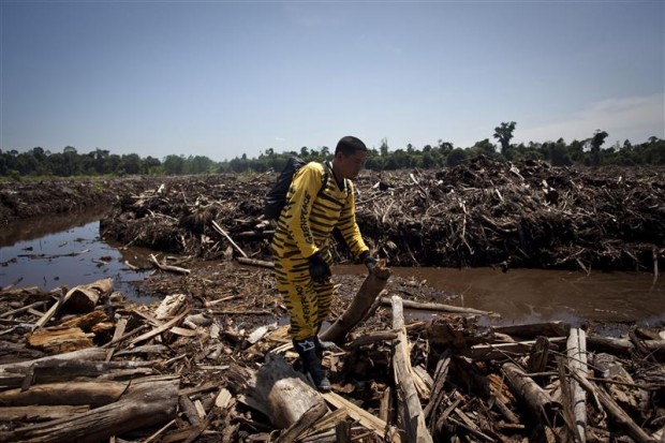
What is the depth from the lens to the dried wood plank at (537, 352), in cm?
334.8
